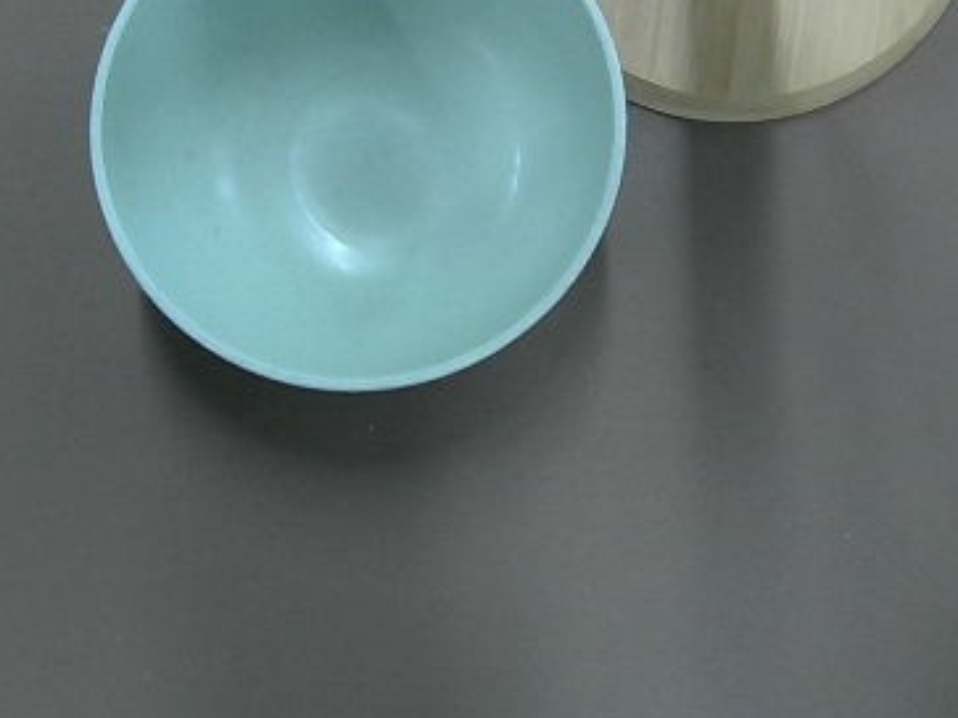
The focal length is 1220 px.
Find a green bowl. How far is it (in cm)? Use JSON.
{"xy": [354, 120], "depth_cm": 35.6}
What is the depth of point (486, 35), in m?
0.343
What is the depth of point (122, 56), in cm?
31.0
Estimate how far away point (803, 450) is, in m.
0.353
